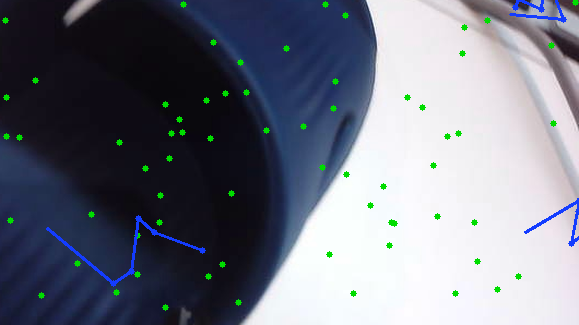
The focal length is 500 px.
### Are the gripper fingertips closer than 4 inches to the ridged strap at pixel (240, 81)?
Yes

